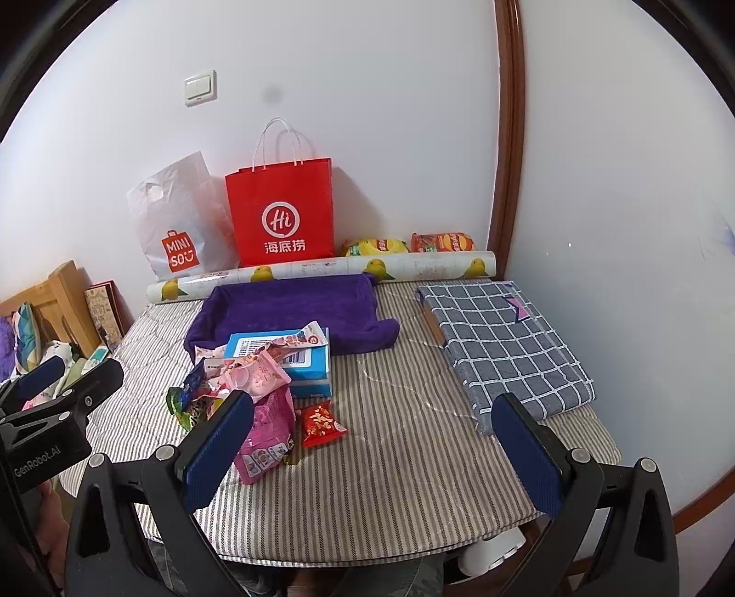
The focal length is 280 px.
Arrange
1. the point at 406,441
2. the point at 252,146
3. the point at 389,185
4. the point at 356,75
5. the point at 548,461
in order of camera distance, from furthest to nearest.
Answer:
the point at 389,185, the point at 252,146, the point at 356,75, the point at 406,441, the point at 548,461

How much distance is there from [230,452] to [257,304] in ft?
1.73

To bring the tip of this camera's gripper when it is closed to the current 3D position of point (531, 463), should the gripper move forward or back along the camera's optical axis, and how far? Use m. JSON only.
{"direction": "back", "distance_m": 0.057}

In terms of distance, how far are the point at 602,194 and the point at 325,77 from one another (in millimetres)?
657

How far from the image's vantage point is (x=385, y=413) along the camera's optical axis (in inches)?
14.43

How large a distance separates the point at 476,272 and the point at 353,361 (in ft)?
1.27

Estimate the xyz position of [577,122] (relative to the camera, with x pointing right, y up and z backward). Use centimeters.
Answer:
(42.7, 39.8, -37.0)

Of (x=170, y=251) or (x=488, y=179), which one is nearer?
(x=170, y=251)

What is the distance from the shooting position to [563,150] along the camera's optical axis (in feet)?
1.46

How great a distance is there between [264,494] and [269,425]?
3.52 inches

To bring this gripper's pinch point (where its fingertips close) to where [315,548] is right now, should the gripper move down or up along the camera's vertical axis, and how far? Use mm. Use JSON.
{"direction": "down", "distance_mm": 210}

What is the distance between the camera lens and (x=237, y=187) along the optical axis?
0.51 meters

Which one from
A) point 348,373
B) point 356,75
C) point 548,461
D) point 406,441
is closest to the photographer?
point 548,461

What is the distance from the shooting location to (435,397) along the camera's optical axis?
1.279 feet

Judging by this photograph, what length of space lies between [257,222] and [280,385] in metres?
0.41

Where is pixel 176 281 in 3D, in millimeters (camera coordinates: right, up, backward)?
(-471, 74, -556)

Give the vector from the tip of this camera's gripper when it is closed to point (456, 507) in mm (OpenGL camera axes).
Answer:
(93, -184, -126)

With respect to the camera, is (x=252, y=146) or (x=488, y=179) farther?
(x=488, y=179)

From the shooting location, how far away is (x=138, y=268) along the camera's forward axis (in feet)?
2.19

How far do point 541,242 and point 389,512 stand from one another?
668 mm

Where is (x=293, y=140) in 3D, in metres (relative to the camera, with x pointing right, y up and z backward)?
(-0.193, 0.416, -0.575)

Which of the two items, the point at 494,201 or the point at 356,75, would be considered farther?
the point at 494,201

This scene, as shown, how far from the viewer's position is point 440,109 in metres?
0.57

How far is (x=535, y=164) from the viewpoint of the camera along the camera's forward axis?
559 mm

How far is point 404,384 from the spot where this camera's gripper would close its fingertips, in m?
0.29

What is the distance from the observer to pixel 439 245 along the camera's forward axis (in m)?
0.71

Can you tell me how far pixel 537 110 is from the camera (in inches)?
18.68
